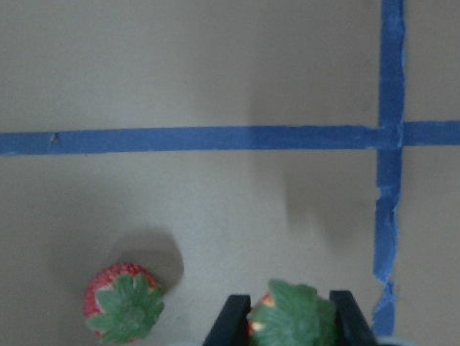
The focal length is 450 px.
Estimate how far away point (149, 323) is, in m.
0.178
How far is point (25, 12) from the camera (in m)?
0.178
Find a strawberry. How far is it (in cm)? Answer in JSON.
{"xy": [122, 306], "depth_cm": 17.2}
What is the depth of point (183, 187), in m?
0.188
